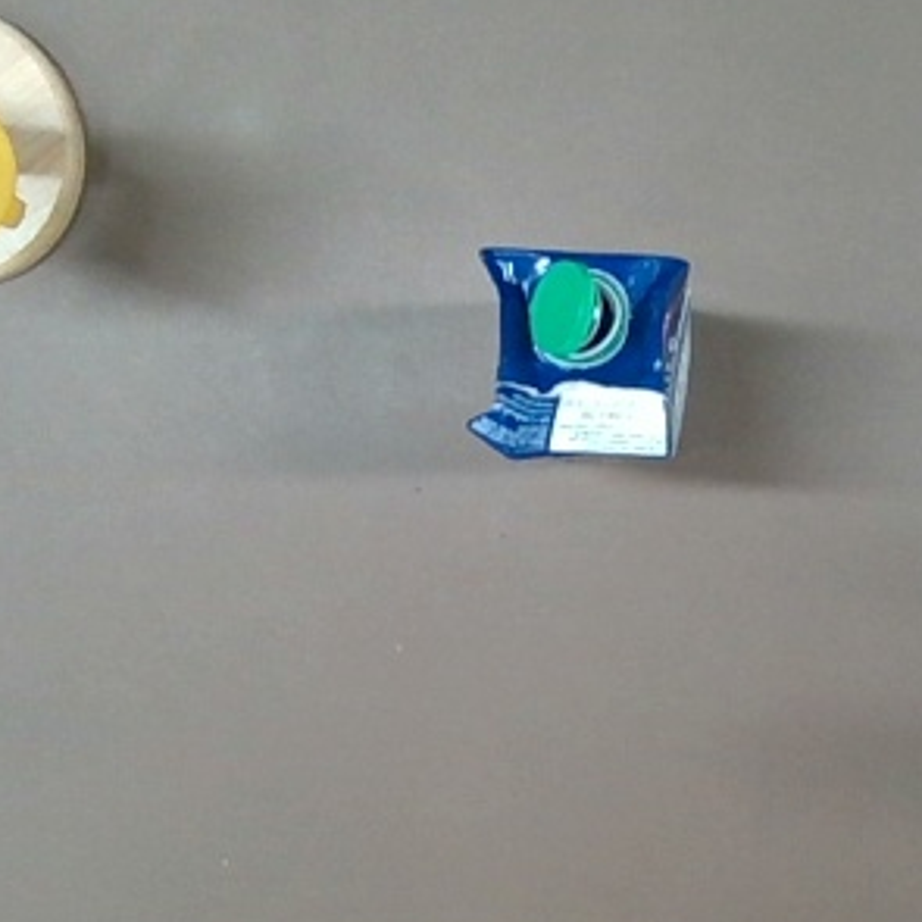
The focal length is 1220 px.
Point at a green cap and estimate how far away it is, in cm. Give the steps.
Pixel: (564, 298)
Endpoints: (565, 260), (565, 357)
Size in pixels = 357 − 260 = 97 px
Actual size ≈ 3.1 cm
Distance from the camera = focal length × actual size ÷ size in pixels = 1220 × 3.1 ÷ 97 = 39.0 cm
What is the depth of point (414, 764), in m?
0.632
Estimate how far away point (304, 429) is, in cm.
60.7
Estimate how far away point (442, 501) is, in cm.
60.9
